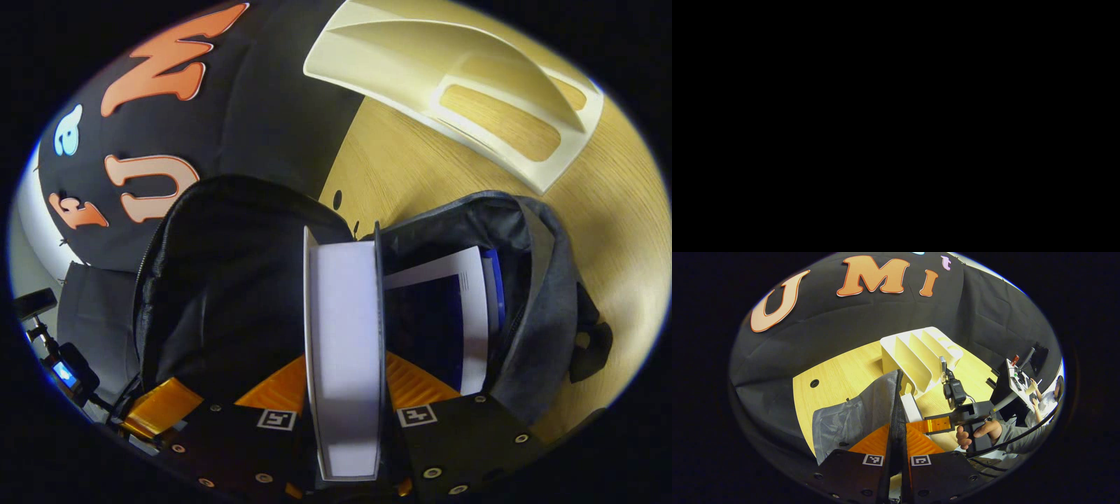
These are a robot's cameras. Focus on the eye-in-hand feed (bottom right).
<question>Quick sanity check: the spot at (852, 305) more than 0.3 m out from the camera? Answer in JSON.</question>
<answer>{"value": true}</answer>
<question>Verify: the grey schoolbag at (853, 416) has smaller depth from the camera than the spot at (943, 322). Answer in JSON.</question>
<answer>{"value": true}</answer>
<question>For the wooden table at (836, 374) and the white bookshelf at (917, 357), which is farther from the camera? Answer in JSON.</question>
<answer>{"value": "wooden table"}</answer>
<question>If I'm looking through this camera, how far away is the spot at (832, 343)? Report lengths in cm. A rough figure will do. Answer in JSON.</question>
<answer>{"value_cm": 50}</answer>
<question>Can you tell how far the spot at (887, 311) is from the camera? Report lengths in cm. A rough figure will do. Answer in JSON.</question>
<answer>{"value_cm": 54}</answer>
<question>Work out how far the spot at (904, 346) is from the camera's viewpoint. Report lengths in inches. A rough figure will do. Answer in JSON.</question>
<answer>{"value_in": 17}</answer>
